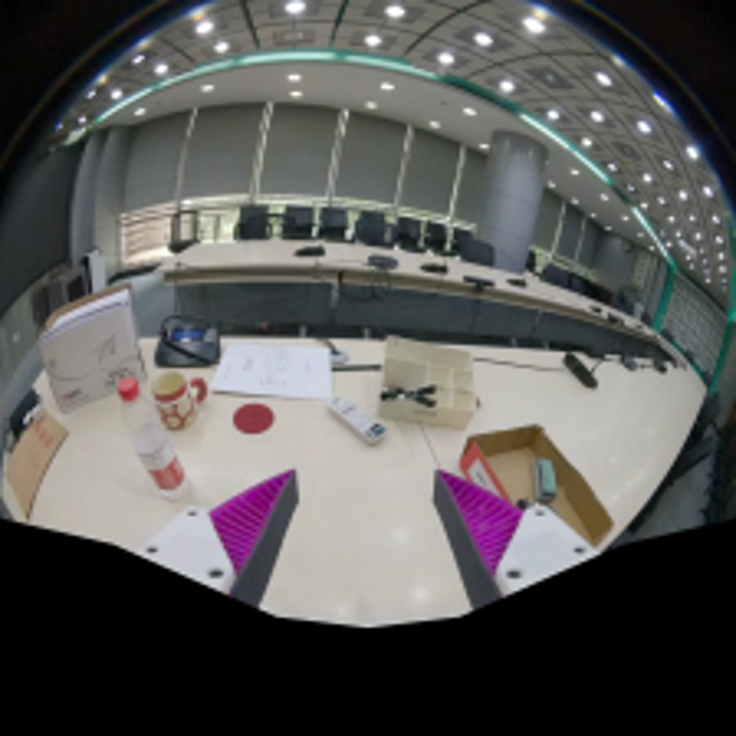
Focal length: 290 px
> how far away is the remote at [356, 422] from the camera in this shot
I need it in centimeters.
57.5
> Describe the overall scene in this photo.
A two-jawed gripper reaches over a pale table in a large meeting room. On the table are everyday items such as a bottle, a mug, papers, a remote and open boxes. Behind it are another long table, a row of dark chairs, a round pillar and windows covered by grey blinds.
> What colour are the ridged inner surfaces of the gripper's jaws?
They are bright purple-magenta.
